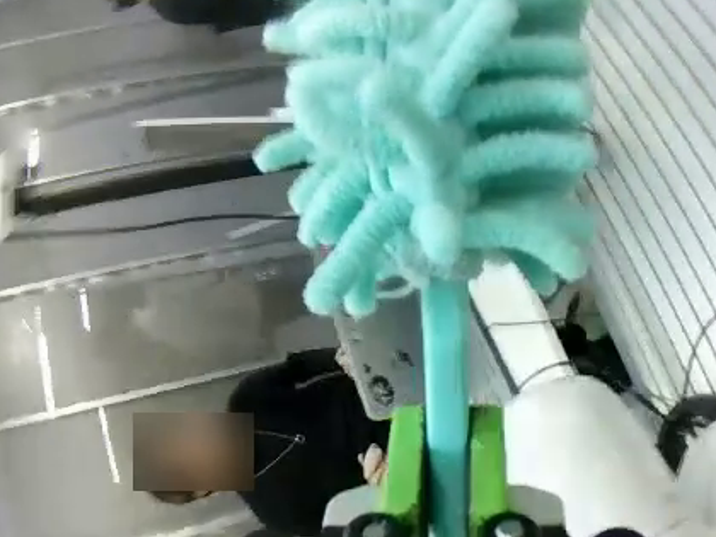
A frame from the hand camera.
What is the depth value of pixel (x=486, y=57)? Answer in cm. Format: JSON
Answer: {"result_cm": 10.6}
What distance separates pixel (x=205, y=392) from the camera? Answer in cm. Format: JSON
Answer: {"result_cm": 270.0}
How far back from the lens is pixel (x=57, y=471)? Answer in cm. Format: JSON
Answer: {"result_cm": 237.6}
Work out which of pixel (x=587, y=437) and pixel (x=142, y=70) is closer to the camera. Format: JSON
Answer: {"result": "pixel (x=587, y=437)"}
Pixel (x=679, y=92) and pixel (x=587, y=476): which is further from the camera? Format: JSON
Answer: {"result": "pixel (x=679, y=92)"}
Between pixel (x=57, y=471) and pixel (x=486, y=57), how far is it? Answer in cm. Format: JSON
Answer: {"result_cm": 279.2}
